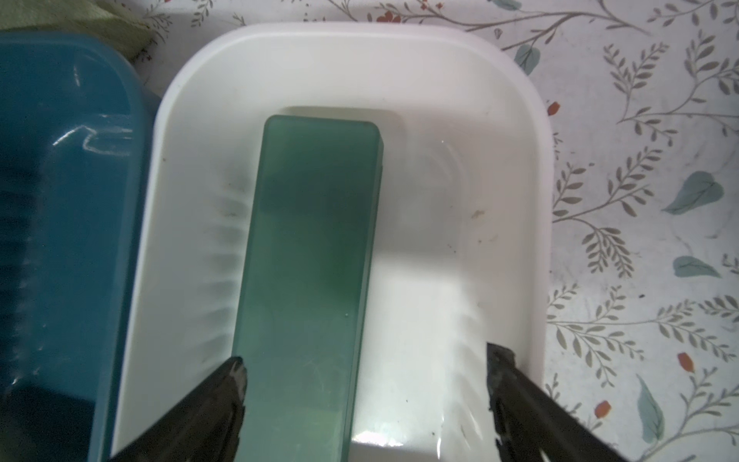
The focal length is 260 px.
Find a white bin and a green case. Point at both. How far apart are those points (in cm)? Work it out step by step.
White bin: at (450, 100), depth ~ 12.6 cm
Green case: at (311, 231), depth ~ 14.3 cm
Difference across the image ~ 9.3 cm
Depth difference = 14.3 - 12.6 = 1.7 cm
Distance = sqrt(difference across the image**2 + depth difference**2) = sqrt(9.3**2 + 1.7**2) = 9.5 cm
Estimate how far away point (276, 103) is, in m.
0.142
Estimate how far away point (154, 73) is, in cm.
19.2
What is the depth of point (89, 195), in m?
0.188
